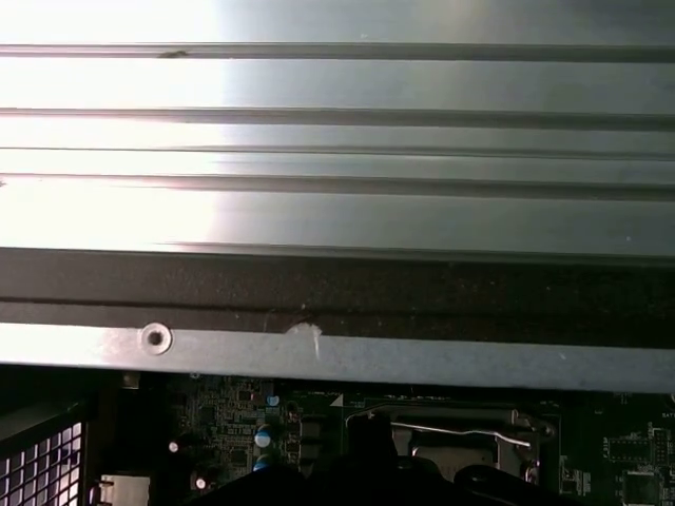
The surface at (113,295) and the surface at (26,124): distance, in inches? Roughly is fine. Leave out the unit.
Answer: 10
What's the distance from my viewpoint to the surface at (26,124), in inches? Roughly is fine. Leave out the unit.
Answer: 10
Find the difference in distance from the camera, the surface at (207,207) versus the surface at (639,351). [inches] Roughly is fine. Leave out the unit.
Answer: 7
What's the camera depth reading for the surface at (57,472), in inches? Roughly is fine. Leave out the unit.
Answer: 6
